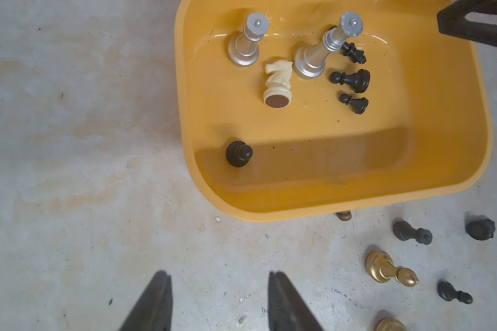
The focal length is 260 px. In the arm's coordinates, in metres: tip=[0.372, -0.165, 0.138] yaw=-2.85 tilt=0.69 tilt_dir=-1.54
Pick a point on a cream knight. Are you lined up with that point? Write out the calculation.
Cream knight: pixel (277, 82)
Where the gripper would land, going straight down: (179, 225)
Gap right in the picture ≈ 0.081 m
Gap up in the picture ≈ 0.113 m
Picture right, in the arm's axes = (cos(yaw), sin(yaw)) = (cos(-2.85), sin(-2.85)) = (-0.958, -0.287)
Picture up, in the arm's axes = (-sin(yaw), cos(yaw)) = (0.287, -0.958)
Move = gap right × picture right + gap up × picture up = 0.081 × (-0.958, -0.287) + 0.113 × (0.287, -0.958) = (-0.045, -0.132) m
New position = tip + move = (0.372, -0.165) + (-0.045, -0.132) = (0.327, -0.297) m
Length of the move = √((-0.045)² + (-0.132)²) = 0.139 m
Lined up (within 0.02 m)? 0.139 ≥ 0.02, so no
